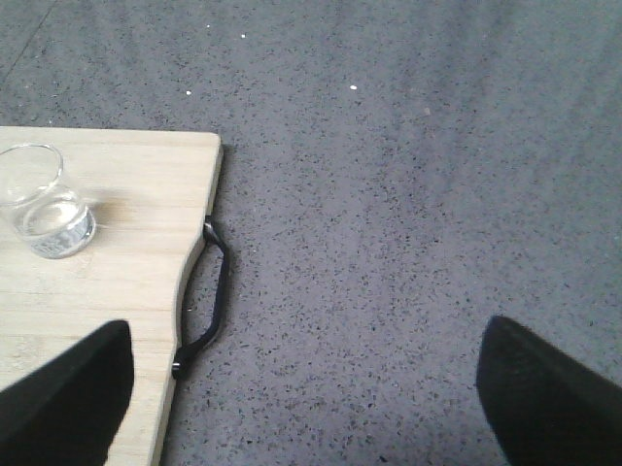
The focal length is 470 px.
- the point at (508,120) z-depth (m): 0.420
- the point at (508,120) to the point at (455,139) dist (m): 0.057
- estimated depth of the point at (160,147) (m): 0.368
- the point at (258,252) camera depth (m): 0.333
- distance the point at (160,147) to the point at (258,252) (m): 0.118
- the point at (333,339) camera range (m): 0.296
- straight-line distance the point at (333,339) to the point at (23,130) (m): 0.293
